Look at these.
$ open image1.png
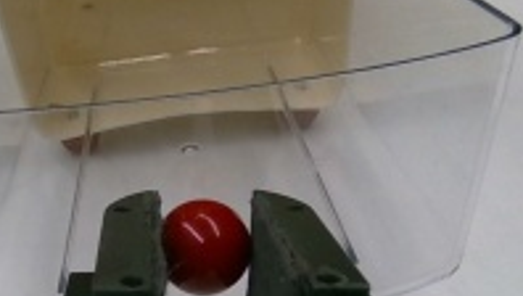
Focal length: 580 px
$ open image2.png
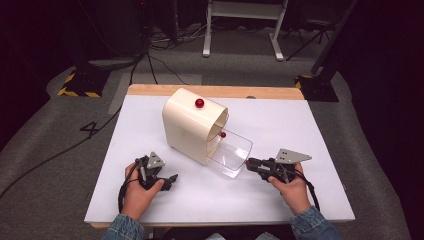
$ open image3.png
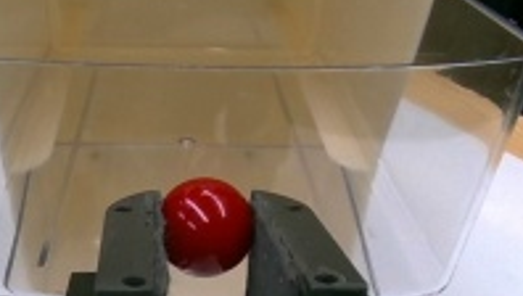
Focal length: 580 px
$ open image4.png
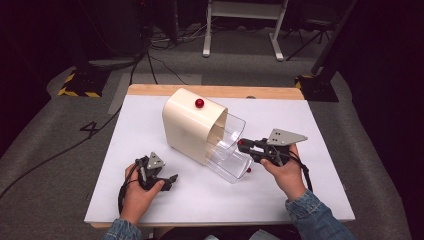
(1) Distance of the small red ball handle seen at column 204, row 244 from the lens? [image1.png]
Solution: 9.7 centimetres
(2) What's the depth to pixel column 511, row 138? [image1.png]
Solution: 24.8 centimetres
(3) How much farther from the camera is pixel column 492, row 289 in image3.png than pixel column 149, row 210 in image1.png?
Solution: 22.0 centimetres
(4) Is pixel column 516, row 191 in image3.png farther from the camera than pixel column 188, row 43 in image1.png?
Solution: yes
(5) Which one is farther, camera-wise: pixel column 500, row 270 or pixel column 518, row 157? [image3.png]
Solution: pixel column 518, row 157
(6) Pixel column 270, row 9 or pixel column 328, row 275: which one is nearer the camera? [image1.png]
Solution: pixel column 328, row 275
